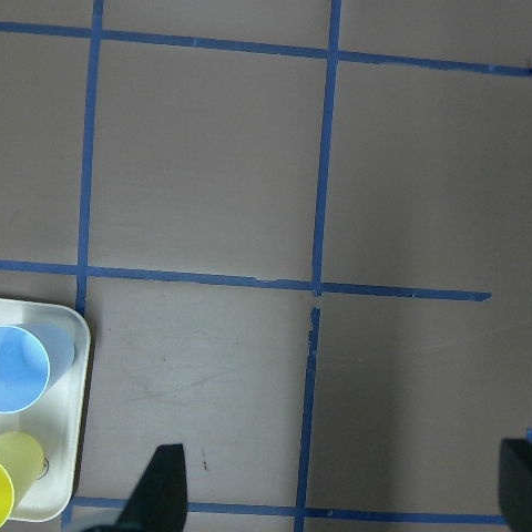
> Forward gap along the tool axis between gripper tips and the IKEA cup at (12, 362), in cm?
30.3 cm
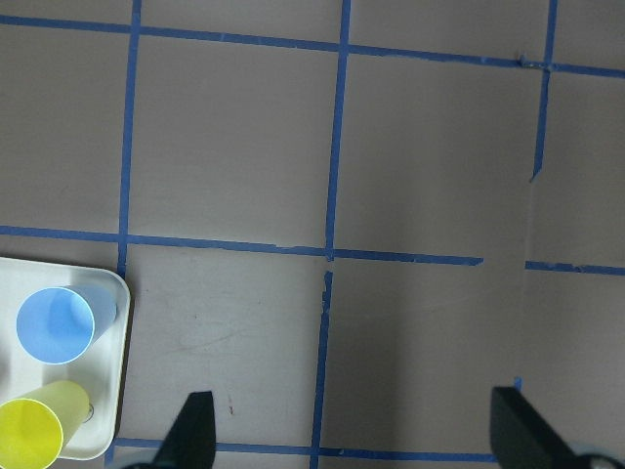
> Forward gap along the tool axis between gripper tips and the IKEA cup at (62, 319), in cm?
30.4 cm
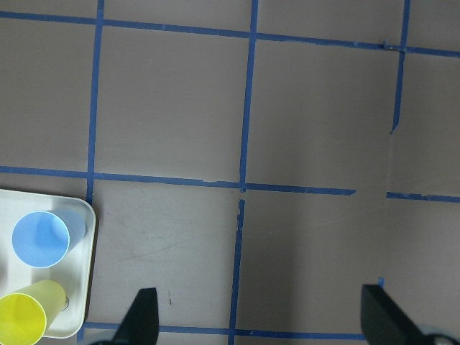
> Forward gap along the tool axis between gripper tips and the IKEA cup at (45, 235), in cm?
30.4 cm
